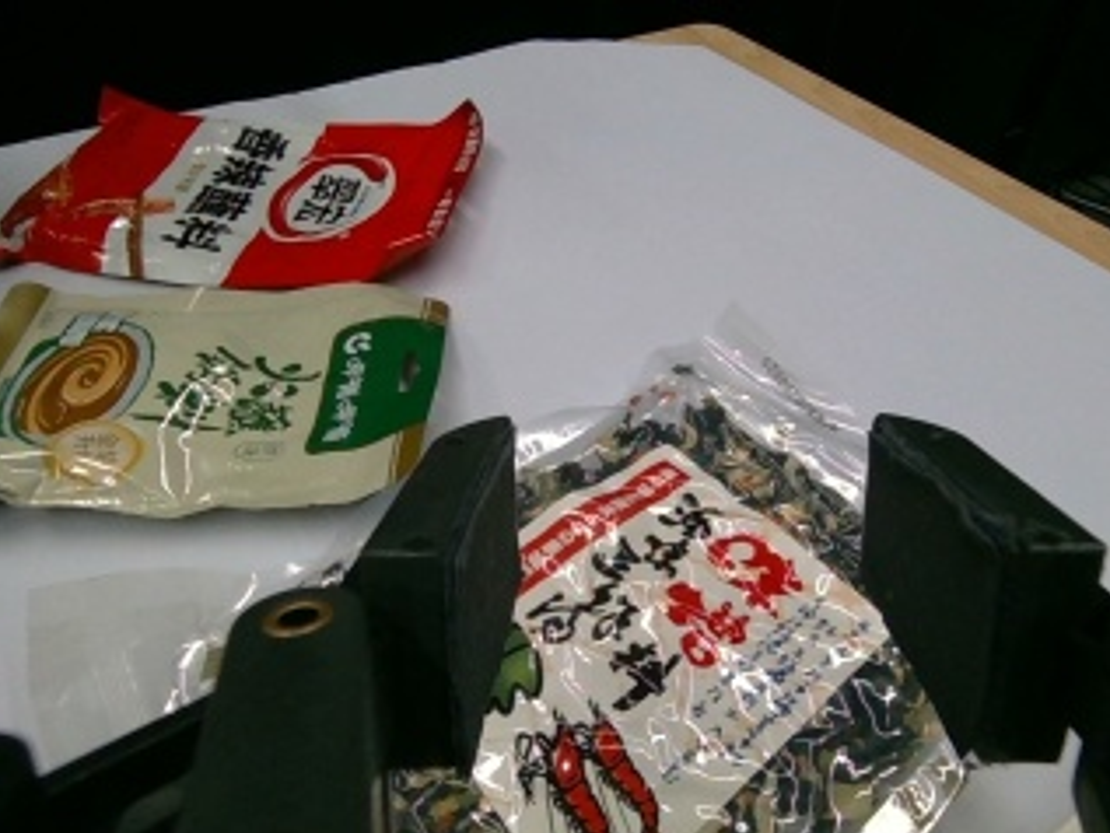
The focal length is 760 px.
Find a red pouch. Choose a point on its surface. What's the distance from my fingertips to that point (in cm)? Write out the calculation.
Where the fingertips would meet: at (686, 464), depth ≈ 11.2 cm
Red pouch: at (190, 201), depth ≈ 38.4 cm
Forward = object depth − fingertip depth = 38.4 − 11.2 = 27.2 cm
Right of the fingertips ≈ -22.9 cm
Down from the fingertips ≈ -11.8 cm
Straight-line distance = √(forward² + right² + down²) = √(27.2² + (-22.9)² + (-11.8)²) = 37.5 cm
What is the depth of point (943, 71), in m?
1.472
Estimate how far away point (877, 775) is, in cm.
19.9
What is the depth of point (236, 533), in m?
0.258
